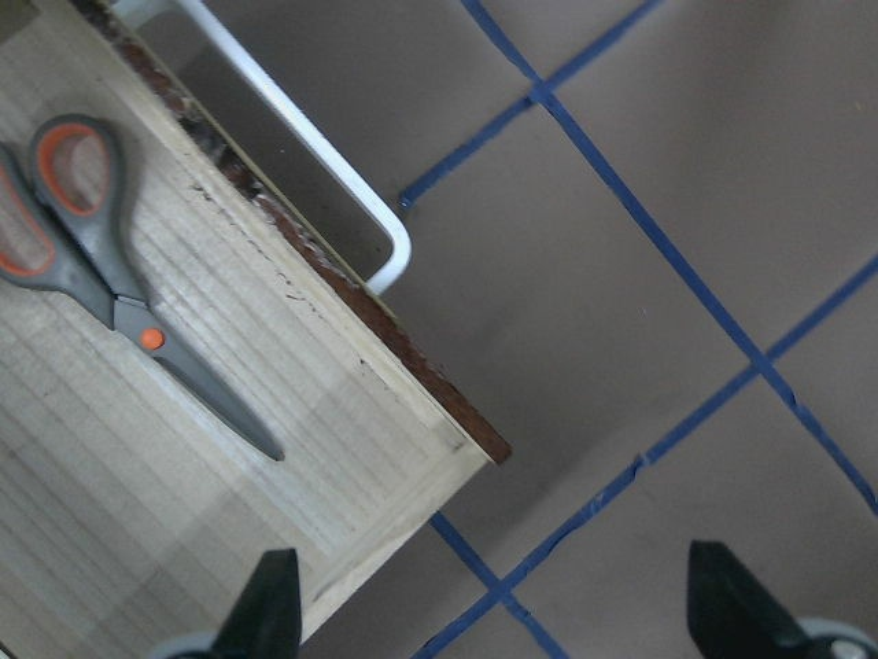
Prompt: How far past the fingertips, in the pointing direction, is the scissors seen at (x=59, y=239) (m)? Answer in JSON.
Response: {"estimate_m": 0.141}

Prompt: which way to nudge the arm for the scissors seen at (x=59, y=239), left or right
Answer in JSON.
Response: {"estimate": "left"}

